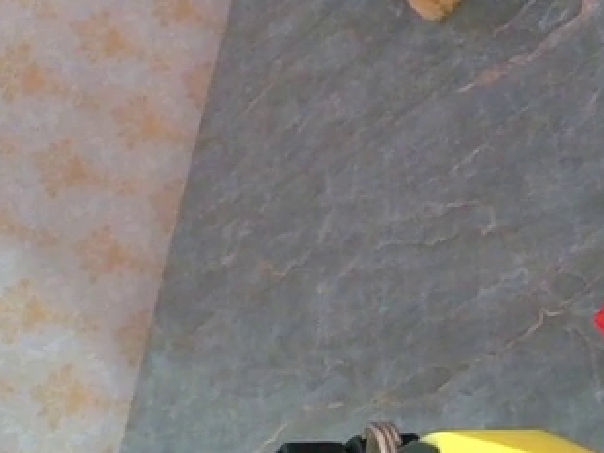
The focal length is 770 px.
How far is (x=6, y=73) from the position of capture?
2.464 ft

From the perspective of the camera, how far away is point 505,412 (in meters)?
0.38

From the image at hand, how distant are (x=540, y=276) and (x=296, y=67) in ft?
1.11

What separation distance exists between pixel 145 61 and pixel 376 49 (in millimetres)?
345

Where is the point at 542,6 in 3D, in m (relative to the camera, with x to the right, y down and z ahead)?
(0.145, -0.133, 0.444)

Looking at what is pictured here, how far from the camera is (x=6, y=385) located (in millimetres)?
734

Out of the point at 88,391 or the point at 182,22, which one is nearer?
the point at 88,391

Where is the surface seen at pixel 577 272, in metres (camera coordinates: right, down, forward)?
(0.139, 0.023, 0.373)

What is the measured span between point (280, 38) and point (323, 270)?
0.26 meters

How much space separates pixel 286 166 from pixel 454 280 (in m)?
0.22

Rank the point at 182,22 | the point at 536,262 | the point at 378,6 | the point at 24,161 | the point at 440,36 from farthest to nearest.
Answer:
the point at 182,22 > the point at 24,161 > the point at 378,6 > the point at 440,36 > the point at 536,262

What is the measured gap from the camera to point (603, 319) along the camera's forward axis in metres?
0.33

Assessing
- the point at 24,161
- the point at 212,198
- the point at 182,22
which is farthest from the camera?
the point at 182,22

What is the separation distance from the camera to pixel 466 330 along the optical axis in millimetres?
421

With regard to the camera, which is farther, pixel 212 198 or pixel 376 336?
pixel 212 198

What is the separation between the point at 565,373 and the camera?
361 millimetres

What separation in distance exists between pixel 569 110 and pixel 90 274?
0.53 metres

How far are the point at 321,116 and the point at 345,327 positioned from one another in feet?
0.60

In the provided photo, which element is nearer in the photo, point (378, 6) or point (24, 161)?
point (378, 6)

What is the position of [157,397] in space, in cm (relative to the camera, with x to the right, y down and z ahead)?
(-12.2, 14.8, 68.2)

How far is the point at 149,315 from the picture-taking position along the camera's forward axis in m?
0.82

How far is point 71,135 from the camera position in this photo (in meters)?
0.78

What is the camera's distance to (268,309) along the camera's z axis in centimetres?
58.4
